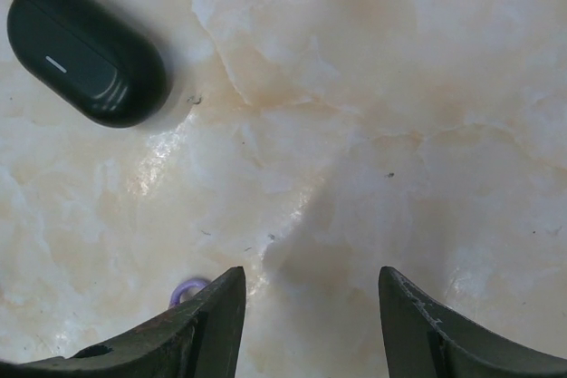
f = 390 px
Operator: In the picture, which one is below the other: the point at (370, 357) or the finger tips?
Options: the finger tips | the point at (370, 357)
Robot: the point at (370, 357)
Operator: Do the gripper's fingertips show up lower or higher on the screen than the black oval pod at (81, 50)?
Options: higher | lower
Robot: lower
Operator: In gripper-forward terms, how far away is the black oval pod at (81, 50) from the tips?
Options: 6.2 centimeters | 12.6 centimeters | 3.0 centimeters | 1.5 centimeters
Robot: 6.2 centimeters
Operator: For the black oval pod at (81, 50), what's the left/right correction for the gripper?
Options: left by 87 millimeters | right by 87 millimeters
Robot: left by 87 millimeters
